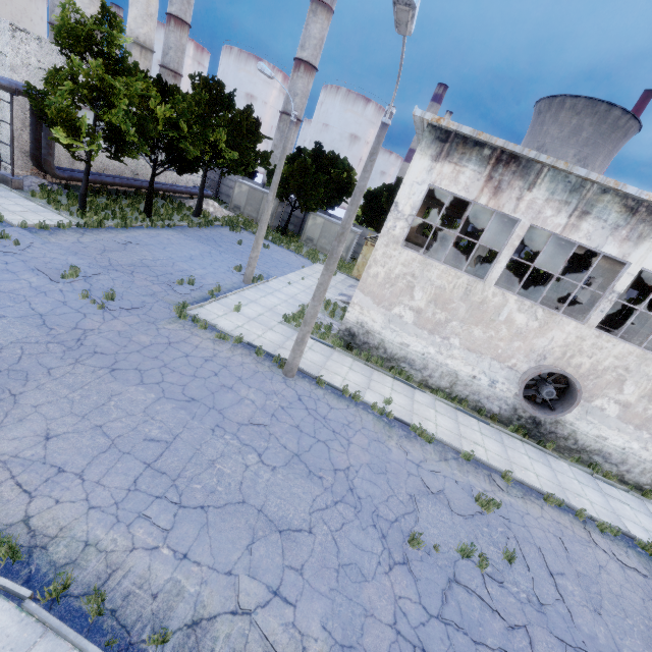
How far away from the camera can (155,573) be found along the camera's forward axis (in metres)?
5.48

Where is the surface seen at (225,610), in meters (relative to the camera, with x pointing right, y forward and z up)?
(-1.66, 5.38, -4.70)

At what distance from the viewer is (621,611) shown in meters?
8.21

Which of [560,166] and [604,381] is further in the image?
[604,381]

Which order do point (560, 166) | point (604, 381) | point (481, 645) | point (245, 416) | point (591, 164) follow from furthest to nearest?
point (591, 164) > point (604, 381) > point (560, 166) > point (245, 416) > point (481, 645)

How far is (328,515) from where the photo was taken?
24.9 feet

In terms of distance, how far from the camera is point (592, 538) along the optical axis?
10117 mm

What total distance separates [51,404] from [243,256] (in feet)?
56.5

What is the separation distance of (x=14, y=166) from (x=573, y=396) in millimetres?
32589

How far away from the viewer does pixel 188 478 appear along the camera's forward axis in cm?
717

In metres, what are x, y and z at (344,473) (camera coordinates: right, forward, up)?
(0.52, 8.91, -4.03)

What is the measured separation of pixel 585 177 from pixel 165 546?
15.8 m

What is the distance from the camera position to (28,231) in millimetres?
14633

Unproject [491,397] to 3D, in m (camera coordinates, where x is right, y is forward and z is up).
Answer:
(7.43, 14.64, -3.23)

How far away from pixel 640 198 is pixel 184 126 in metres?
22.2

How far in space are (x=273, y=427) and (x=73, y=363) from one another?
18.7ft

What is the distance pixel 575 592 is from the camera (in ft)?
26.8

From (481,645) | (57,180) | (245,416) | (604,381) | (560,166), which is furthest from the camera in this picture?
(57,180)

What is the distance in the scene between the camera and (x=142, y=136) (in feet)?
60.3

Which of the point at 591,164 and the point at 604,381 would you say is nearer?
the point at 604,381

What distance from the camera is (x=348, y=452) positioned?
31.7ft

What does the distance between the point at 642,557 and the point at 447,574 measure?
797 cm
